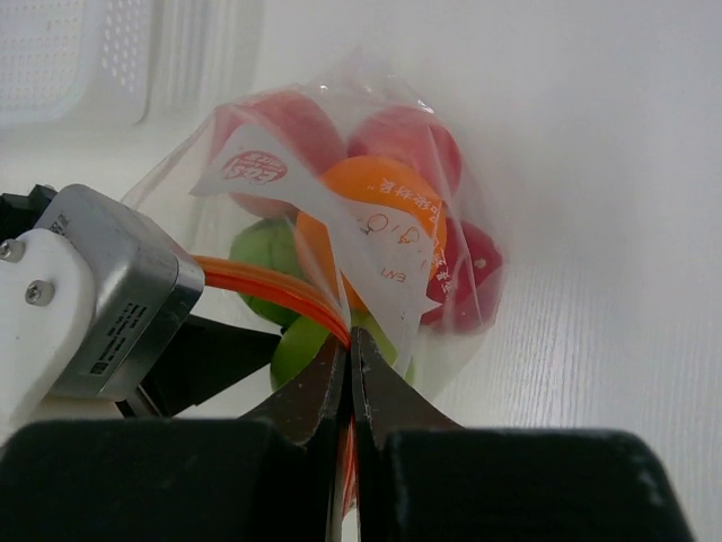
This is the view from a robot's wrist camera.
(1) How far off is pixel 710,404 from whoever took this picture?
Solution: Pixel 710,404 has a depth from the camera of 29.2 cm.
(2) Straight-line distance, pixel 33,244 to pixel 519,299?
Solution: The 3D distance between pixel 33,244 and pixel 519,299 comes to 29.1 cm.
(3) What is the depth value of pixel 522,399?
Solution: Pixel 522,399 is at a depth of 31.6 cm.
